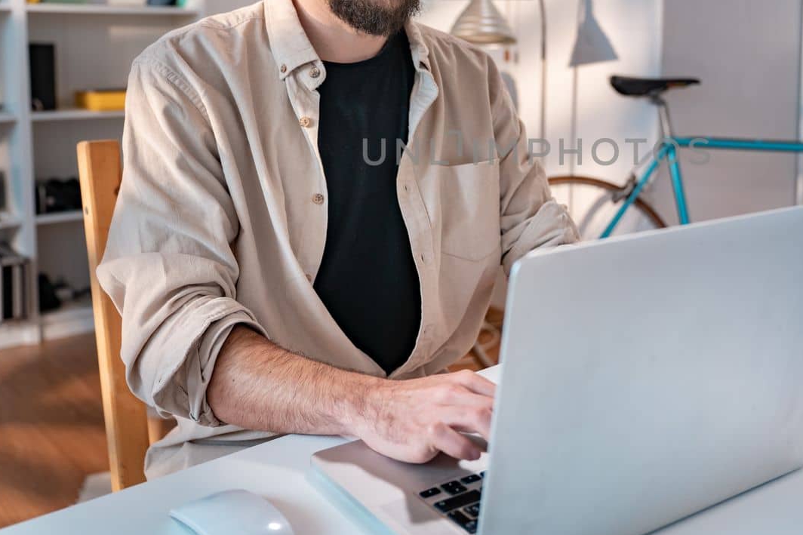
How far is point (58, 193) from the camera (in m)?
3.70
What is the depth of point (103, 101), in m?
3.73
